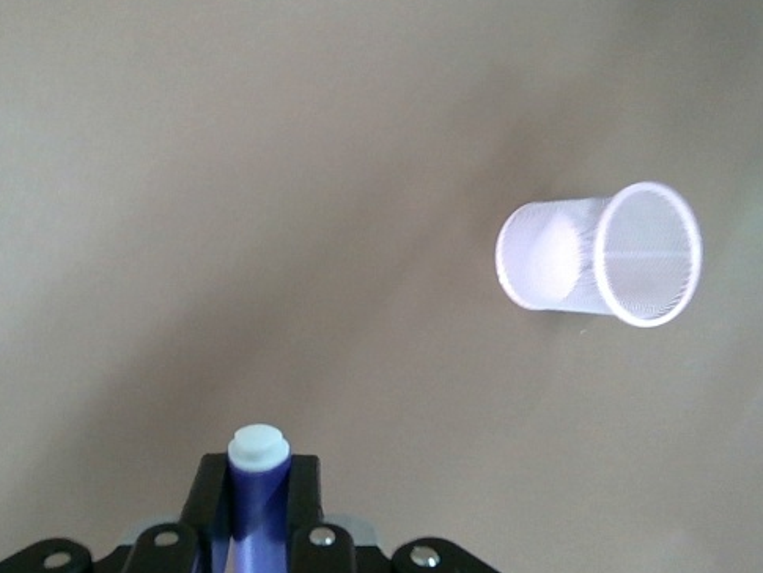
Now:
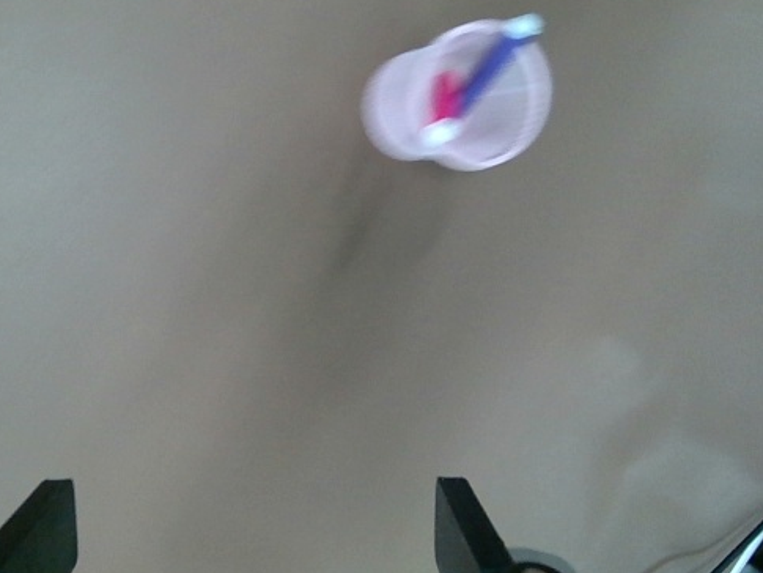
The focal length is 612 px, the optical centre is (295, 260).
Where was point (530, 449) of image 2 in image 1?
out of view
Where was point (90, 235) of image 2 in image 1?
[192, 359]
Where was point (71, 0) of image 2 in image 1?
[225, 98]
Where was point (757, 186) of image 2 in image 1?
out of view
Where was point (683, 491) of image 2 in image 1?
out of view
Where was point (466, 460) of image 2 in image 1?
out of view
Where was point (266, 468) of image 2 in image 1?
out of view
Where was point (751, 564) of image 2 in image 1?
out of view
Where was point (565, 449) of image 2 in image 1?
out of view
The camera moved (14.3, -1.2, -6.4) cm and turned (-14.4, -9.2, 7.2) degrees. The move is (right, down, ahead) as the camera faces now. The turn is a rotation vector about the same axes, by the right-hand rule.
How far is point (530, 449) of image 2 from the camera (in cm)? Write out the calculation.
Match in image 1: out of view, so can't triangulate
Depth by eye: about 55.0 cm
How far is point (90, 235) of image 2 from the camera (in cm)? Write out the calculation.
Match in image 1: (192, 359)
Lens distortion: small
Without the rotation = (192, 359) rotated by (14.4, 9.2, -7.2) degrees = (295, 210)
Parallax in x = 295 - 90 = 205 px
Pixels from centre = 295 - 295 = 0 px
Depth = (focal length * move right - pixels from centre * move ahead) / parallax = (612 * 14.3 - 0 * (-6.4)) / 205 = (8751.6 - 0) / 205 = 8751.6 / 205 = 42.7 cm
